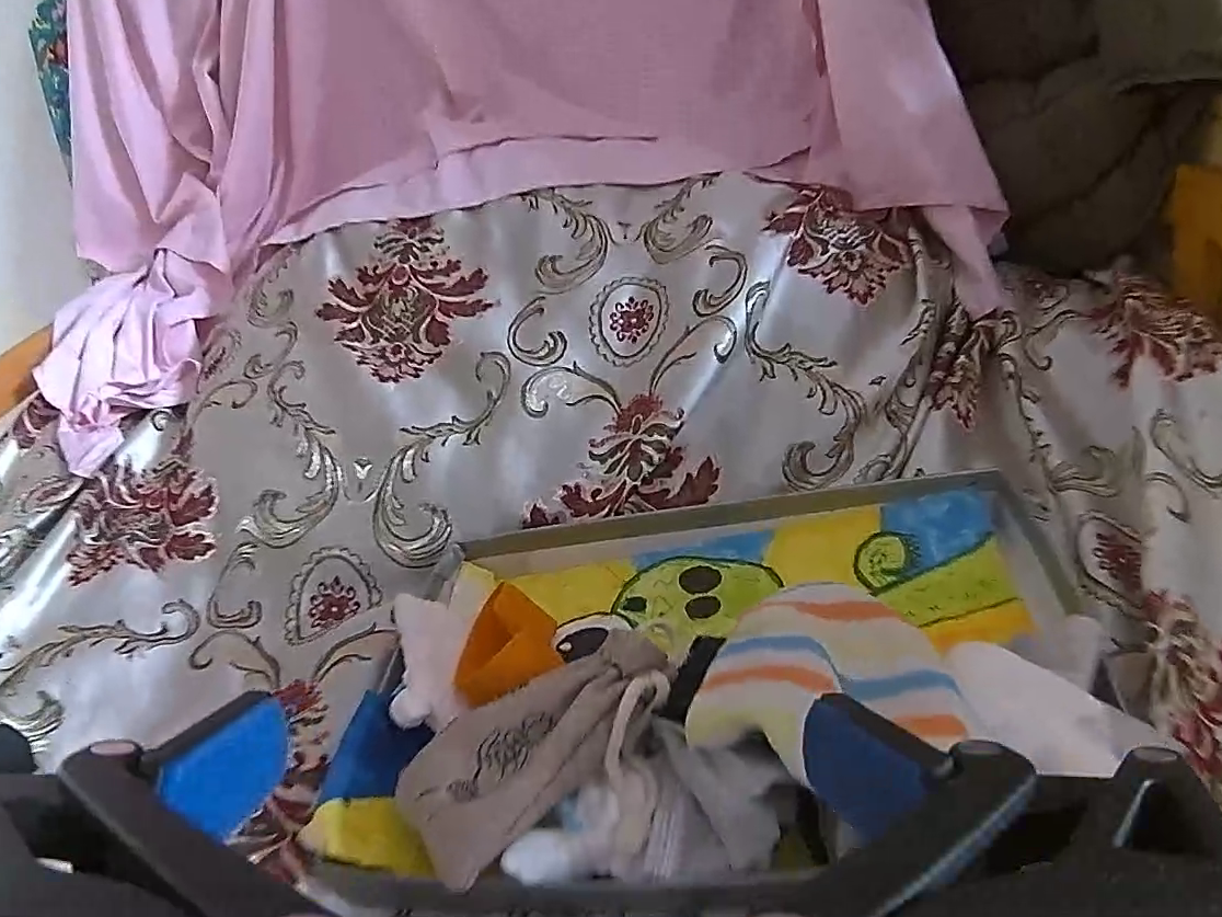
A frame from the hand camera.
Seen from the camera, does reaching the striped sock at (821, 653) from its right put the hand between the grey drawstring pouch at (526, 757) and the striped sock at (821, 653)?
No.
For a person standing where the camera is and facing the same way, which hand, right or left, is farther from the striped sock at (821, 653)?
Left.
